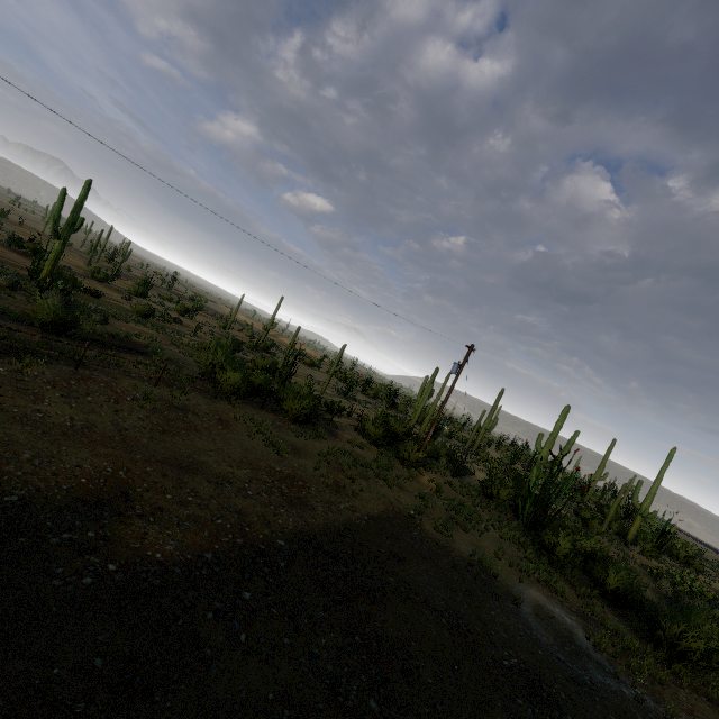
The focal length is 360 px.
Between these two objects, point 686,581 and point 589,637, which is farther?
point 686,581

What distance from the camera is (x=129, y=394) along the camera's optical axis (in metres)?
11.7

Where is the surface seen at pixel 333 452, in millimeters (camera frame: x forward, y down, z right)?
(15844, 4085, -1164)

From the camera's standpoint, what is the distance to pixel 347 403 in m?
40.3

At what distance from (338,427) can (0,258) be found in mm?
32276

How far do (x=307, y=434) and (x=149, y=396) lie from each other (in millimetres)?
7070

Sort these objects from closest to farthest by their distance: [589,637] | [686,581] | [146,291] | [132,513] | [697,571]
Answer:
[132,513] < [589,637] < [686,581] < [697,571] < [146,291]

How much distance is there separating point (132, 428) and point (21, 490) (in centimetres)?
406

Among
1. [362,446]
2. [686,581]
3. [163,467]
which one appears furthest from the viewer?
[686,581]

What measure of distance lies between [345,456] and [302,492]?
4481 mm

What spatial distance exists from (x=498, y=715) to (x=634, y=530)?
3548cm

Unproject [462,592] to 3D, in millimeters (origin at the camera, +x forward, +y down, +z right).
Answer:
(9773, 6337, 2795)

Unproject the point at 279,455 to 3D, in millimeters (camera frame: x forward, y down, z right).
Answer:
(13023, 3480, -2910)

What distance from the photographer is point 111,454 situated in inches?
311

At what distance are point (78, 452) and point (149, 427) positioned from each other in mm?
2870

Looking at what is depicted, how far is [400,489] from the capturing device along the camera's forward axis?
1644cm

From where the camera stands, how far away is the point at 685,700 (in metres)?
10.1

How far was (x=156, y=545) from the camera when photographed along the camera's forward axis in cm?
588

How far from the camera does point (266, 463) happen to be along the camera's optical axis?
38.8 ft

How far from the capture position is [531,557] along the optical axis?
601 inches

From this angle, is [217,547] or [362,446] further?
[362,446]

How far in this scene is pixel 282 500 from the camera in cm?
992

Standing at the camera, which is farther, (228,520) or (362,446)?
(362,446)
